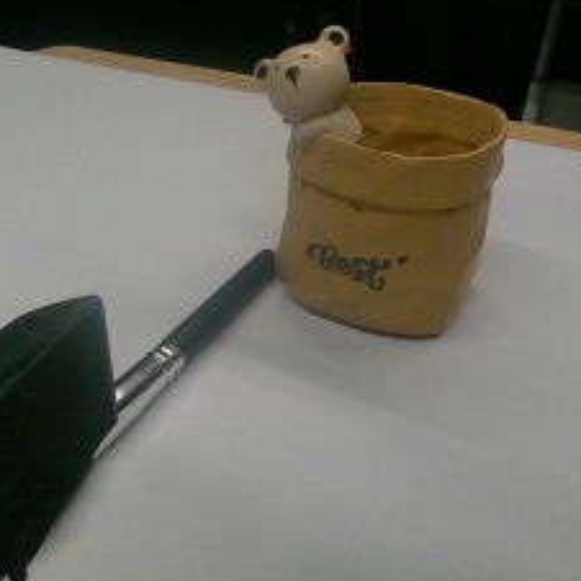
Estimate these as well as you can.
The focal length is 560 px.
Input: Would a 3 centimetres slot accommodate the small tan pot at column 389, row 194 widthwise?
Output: no
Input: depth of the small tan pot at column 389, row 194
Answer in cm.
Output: 18.0
